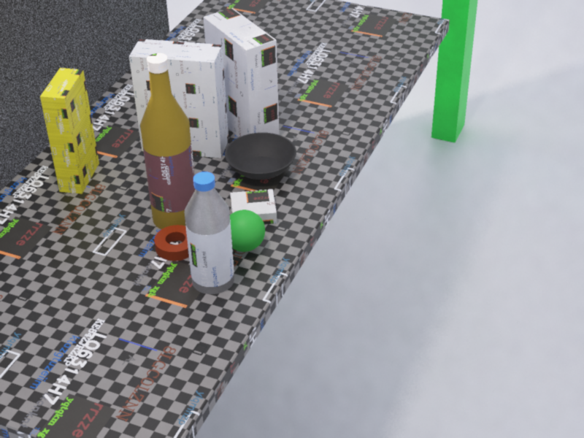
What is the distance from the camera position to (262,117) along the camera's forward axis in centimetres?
179.4

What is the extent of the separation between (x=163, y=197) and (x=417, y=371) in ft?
3.087

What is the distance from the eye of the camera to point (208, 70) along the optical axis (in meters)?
1.688

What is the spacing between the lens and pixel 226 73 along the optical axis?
1792 millimetres

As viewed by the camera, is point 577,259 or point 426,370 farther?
point 577,259

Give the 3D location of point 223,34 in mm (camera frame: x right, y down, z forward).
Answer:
(-119, -321, 1745)

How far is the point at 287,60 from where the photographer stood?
206.6 cm

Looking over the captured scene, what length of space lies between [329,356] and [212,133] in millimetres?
779

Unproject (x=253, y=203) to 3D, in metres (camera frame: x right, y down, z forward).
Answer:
(-0.063, -0.026, 1.656)

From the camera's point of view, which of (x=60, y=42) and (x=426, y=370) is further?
(x=426, y=370)

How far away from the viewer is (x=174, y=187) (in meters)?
1.585

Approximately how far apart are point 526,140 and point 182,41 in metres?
1.296

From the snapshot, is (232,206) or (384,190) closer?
(232,206)

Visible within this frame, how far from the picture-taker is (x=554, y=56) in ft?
11.178

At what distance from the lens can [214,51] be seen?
1.704 m

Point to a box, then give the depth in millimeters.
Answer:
[256,204], 1654 millimeters

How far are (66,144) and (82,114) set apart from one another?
6.4cm

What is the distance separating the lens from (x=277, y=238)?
1.622 meters
